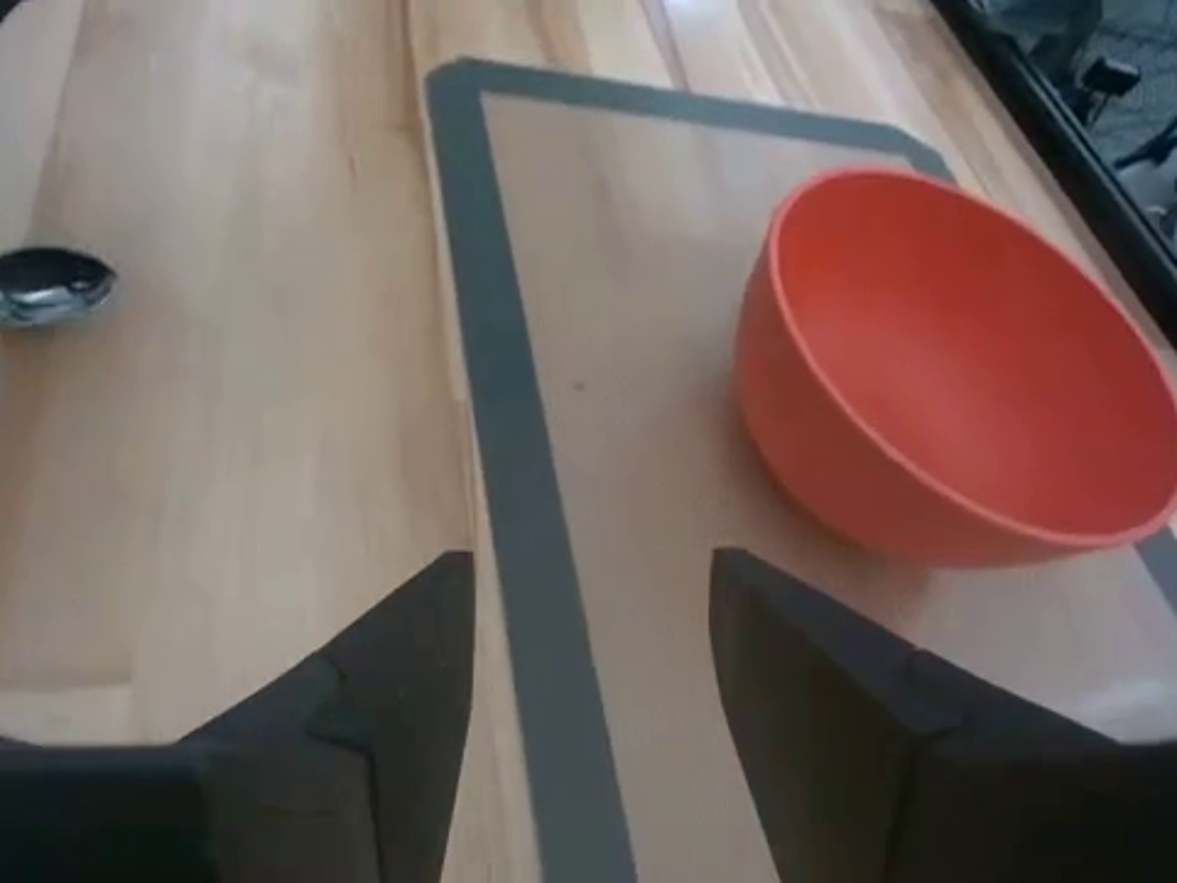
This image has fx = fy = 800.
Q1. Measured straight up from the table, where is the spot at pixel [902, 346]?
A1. 20 mm

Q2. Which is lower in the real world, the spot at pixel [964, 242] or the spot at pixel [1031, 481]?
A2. the spot at pixel [1031, 481]

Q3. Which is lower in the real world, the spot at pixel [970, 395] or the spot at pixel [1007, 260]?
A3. the spot at pixel [970, 395]

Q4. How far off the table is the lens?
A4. 219 mm

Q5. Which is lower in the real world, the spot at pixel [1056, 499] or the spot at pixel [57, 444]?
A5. the spot at pixel [57, 444]

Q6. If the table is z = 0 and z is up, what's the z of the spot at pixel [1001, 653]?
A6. 0 mm

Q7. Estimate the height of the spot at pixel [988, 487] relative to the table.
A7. 17 mm

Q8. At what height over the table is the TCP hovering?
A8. 124 mm

